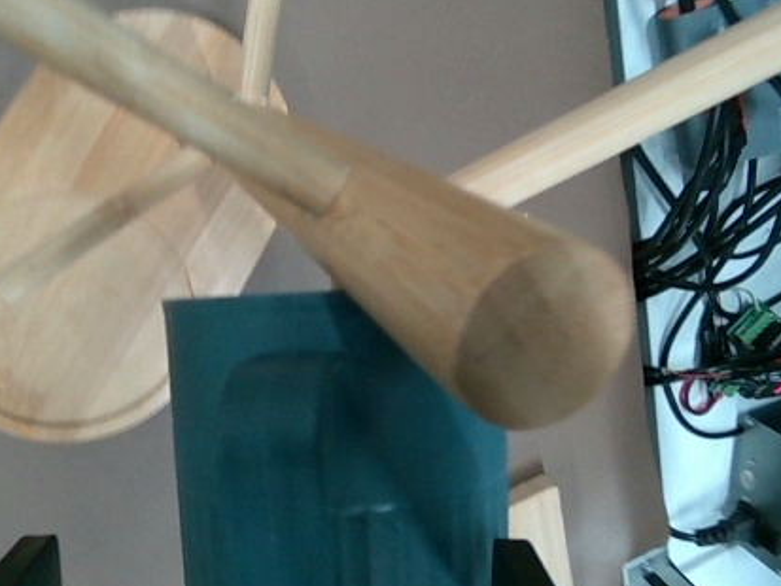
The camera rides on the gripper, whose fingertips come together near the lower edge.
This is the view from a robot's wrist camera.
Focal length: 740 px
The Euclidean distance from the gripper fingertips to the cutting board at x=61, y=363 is 229 millimeters.
